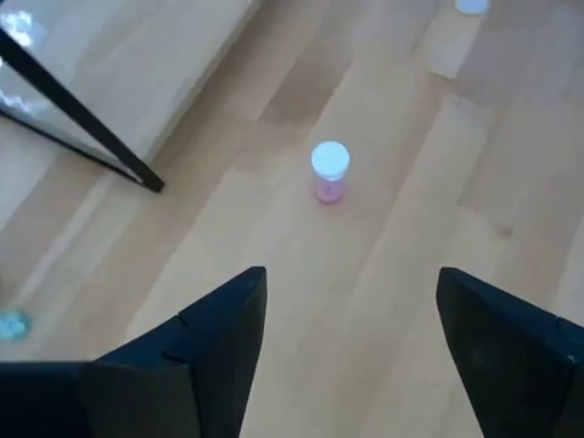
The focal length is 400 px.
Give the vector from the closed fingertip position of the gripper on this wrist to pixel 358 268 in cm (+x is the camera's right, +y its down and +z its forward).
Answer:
(3.6, 1.9, 19.9)

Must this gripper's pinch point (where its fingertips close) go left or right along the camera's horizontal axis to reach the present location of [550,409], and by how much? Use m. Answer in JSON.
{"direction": "right", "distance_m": 0.024}

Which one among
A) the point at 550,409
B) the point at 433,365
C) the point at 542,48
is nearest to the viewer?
the point at 550,409

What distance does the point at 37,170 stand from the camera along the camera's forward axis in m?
0.35

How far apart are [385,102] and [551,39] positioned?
0.18 meters

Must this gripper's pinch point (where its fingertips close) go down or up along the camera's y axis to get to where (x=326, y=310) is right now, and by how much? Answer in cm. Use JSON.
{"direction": "down", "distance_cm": 5.0}

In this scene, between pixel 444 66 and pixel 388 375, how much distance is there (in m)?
0.28

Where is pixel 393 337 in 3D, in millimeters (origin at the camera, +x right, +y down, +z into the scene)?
(76, 89, 289)

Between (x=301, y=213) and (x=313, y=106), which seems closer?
(x=301, y=213)

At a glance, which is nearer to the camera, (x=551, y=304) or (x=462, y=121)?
(x=551, y=304)

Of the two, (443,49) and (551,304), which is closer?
(551,304)

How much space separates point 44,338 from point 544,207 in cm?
40.9

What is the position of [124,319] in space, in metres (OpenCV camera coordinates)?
(-0.128, 0.077, 0.307)

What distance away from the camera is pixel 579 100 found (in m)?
0.34

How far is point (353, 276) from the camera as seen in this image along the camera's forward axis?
30.6 centimetres

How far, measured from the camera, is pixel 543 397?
0.06 metres

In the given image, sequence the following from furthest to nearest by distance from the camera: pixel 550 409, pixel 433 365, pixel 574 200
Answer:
pixel 574 200
pixel 433 365
pixel 550 409

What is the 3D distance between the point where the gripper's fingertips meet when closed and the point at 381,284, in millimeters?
203

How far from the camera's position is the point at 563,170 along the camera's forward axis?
32.1 cm

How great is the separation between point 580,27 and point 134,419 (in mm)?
487

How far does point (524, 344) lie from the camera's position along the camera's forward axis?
0.07 m

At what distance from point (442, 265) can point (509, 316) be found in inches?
9.62

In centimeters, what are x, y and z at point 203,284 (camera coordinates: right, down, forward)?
(-6.8, 5.1, 31.2)

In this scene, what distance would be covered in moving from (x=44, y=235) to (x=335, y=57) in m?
0.30

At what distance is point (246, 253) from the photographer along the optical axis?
0.32 m

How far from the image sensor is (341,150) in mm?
273

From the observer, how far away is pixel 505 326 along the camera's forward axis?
70 mm
